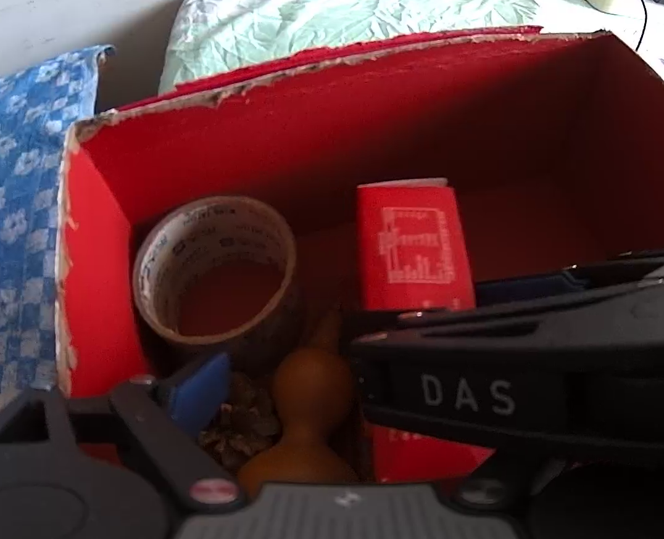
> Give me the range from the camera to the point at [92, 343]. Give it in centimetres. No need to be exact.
14 cm
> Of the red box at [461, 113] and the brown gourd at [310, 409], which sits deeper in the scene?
the red box
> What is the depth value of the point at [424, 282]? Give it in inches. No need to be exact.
7 in
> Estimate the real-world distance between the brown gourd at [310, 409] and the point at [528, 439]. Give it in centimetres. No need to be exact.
14 cm
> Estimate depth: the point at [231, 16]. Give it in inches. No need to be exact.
17 in
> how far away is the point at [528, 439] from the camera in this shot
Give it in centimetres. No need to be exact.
6 cm
